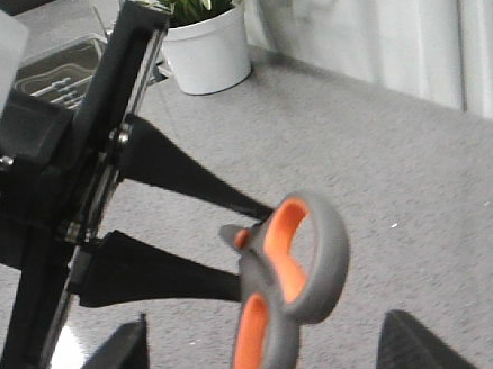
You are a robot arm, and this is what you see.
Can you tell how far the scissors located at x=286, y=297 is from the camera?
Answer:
17.2 cm
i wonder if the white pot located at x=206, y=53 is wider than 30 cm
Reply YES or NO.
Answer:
NO
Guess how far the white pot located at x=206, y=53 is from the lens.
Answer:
97.0 cm
